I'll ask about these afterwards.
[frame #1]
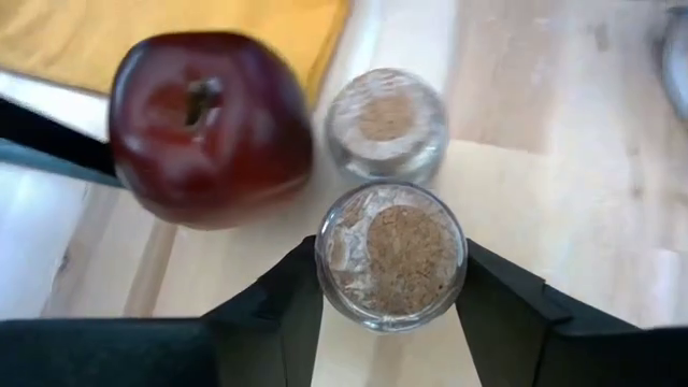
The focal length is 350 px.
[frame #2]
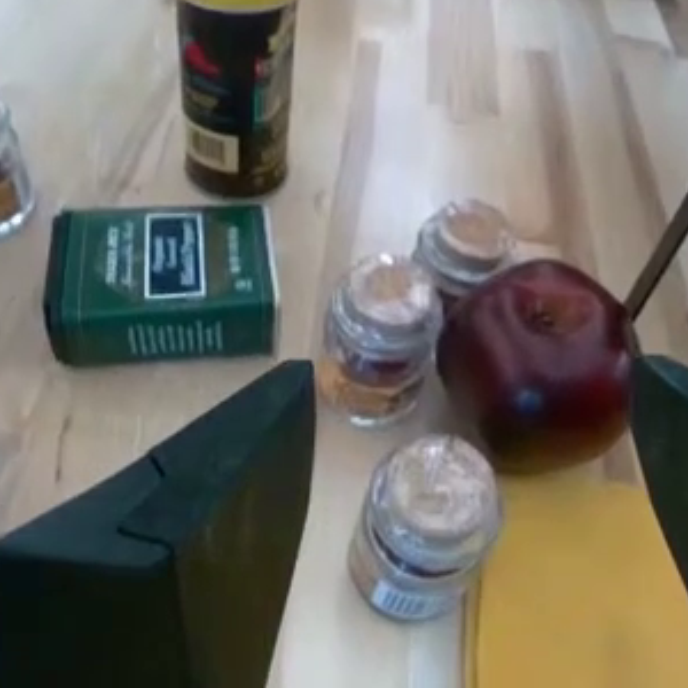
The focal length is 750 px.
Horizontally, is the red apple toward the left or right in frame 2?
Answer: right
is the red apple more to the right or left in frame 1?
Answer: left
